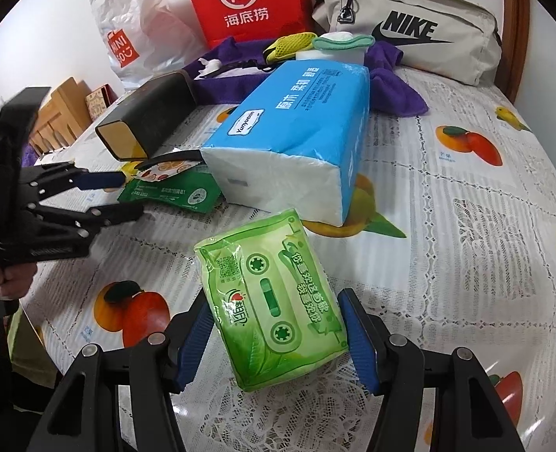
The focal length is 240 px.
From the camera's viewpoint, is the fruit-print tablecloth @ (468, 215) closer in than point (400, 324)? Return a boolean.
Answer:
False
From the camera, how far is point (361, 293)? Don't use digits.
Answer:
Thirteen centimetres
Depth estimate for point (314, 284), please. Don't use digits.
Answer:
Ten centimetres
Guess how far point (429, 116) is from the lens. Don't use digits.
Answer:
Twenty-one centimetres
